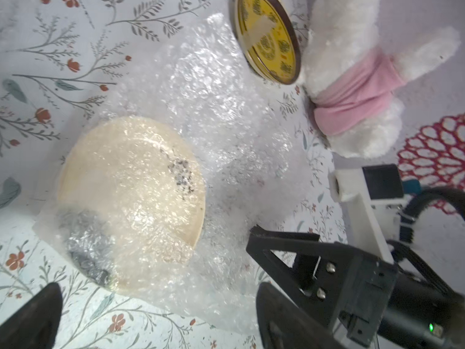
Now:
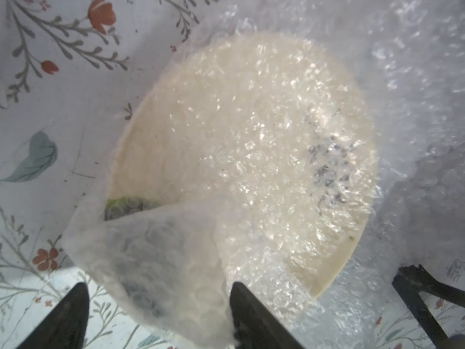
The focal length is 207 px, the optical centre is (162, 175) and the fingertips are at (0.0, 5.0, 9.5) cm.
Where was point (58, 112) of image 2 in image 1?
[20, 165]
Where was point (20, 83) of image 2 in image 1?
out of view
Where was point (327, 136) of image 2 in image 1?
[173, 158]
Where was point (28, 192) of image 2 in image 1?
[2, 215]
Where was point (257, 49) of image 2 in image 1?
[121, 123]
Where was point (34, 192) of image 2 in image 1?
[6, 215]
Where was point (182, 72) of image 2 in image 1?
[87, 137]
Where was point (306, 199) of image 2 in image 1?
[172, 192]
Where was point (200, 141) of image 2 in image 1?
[104, 168]
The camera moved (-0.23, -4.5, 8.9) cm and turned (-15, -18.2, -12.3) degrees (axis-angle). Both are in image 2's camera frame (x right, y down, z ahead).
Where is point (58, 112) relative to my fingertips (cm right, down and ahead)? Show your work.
In image 1: (20, 165)
Lens distortion: small
With the camera's turn undone = (20, 165) rotated by (15, 18.2, 12.3) degrees = (106, 93)
Parallax in x = 106 - 58 = 48 px
Pixels from centre = 106 - 162 = -56 px
Depth = (focal length · move right - pixels from centre · move ahead) / parallax = (207 · (-0.23) - (-56) · 8.9) / 48 = (-47.61 - (-498.4)) / 48 = 450.79 / 48 = 9.4 cm
Right of the camera ≈ -4.7 cm
Down from the camera ≈ -2.7 cm
Offset = (right, down, depth) - fingertips = (-4.7, -2.7, 9.4) - (0.0, 5.0, 9.5) = (-4.7, -7.7, -0.1) cm
Is that point where the fingertips would close? no
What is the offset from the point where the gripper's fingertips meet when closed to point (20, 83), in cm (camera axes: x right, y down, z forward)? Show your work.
In image 1: out of view, so can't triangulate
Depth by eye ≈ 8.6 cm
Right of the camera ≈ -5.9 cm
Down from the camera ≈ -3.6 cm
Offset = (right, down, depth) - fingertips = (-5.9, -3.6, 8.6) - (0.0, 5.0, 9.5) = (-5.9, -8.6, -0.9) cm
Is that point where the fingertips would close? no
